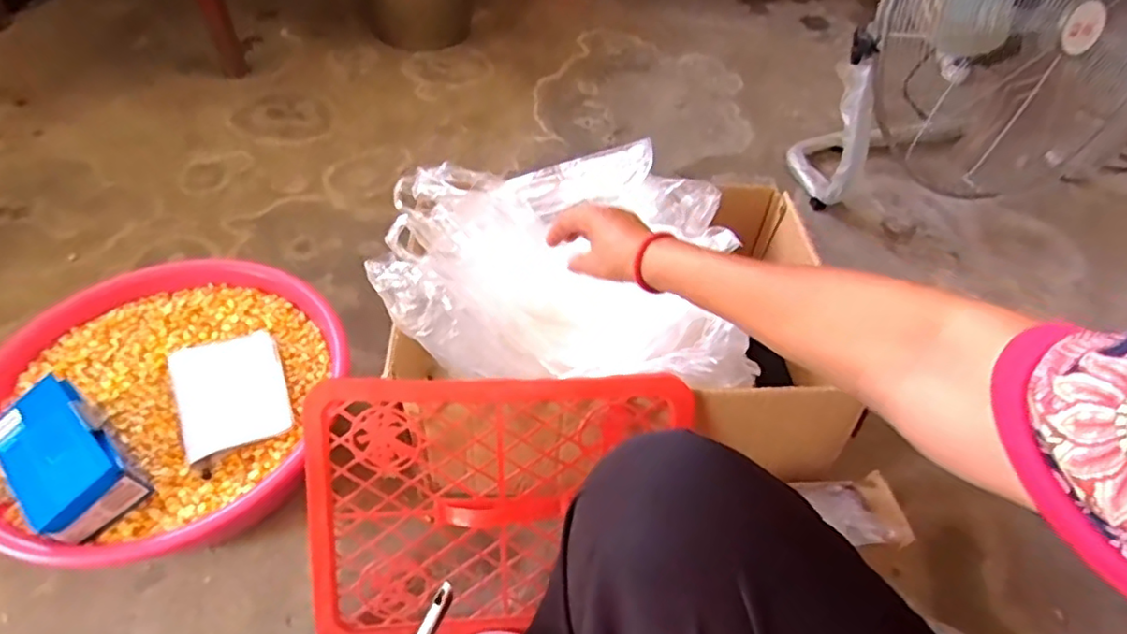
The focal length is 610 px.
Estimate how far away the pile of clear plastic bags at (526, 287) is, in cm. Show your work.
Edge pixels: (385, 243), (739, 243)
Real size ~ 37.9 cm
Size in pixels = 739 - 385 = 354 px
Depth = focal length * real size / size in pixels = 610 * 37.9 / 354 = 65.3 cm
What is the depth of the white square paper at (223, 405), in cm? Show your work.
Edge pixels: (217, 342), (242, 446)
Real size ~ 11.5 cm
Size in pixels = sqrt((242 - 217)**2 + (446 - 342)**2) = 107 px
Depth = focal length * real size / size in pixels = 610 * 11.5 / 107 = 65.6 cm
